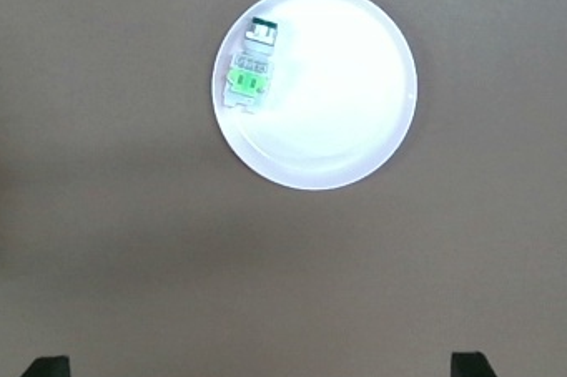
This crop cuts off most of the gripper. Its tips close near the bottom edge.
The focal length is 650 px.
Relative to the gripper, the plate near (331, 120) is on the right.
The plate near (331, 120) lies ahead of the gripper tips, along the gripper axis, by 44 cm.
